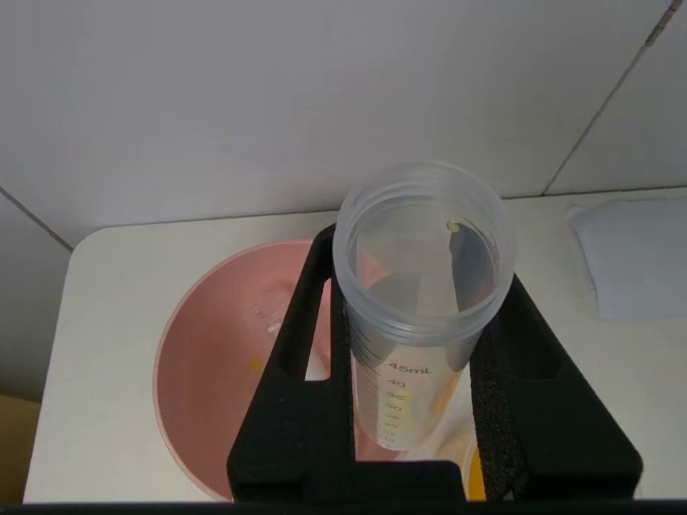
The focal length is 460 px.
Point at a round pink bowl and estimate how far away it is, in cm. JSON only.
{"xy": [224, 322], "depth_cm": 29.4}
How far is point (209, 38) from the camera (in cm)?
22.0
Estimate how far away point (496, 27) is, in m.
0.237
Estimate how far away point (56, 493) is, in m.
0.285
